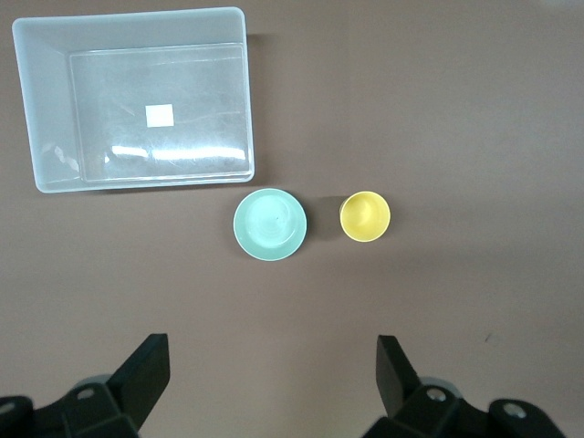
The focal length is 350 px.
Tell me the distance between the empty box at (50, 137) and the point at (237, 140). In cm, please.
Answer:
Approximately 29.3 centimeters.
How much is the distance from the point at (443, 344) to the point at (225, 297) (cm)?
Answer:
Approximately 40.7 centimeters.
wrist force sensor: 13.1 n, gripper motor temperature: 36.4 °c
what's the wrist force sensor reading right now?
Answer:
the wrist force sensor reads 13.1 n.
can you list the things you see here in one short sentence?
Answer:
there's a clear plastic bin, a teal bowl, a yellow cup and two black gripper fingers.
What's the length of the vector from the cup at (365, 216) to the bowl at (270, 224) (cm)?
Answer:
Approximately 16.4 centimeters.
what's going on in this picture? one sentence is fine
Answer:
it's a view looking down at a plain brownish-grey surface with a see-through bin, a teal bowl and a yellow cup on it, and black gripper parts at the bottom edge.
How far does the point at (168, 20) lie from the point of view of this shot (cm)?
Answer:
Approximately 49.8 centimeters.
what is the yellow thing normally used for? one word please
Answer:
drinking
